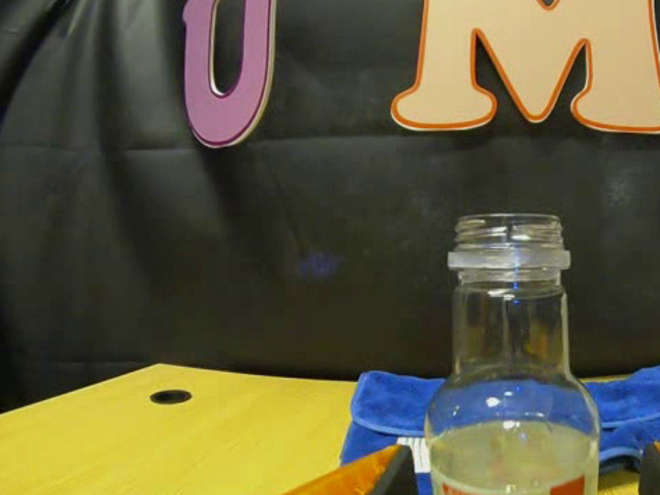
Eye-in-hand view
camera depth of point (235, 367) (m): 0.64
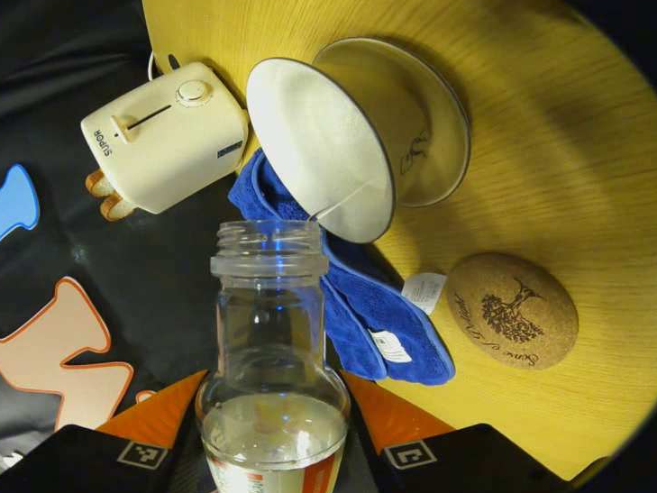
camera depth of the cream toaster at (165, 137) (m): 0.24
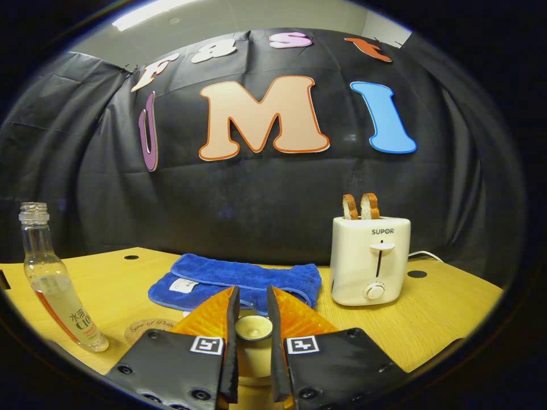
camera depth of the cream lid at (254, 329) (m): 0.09
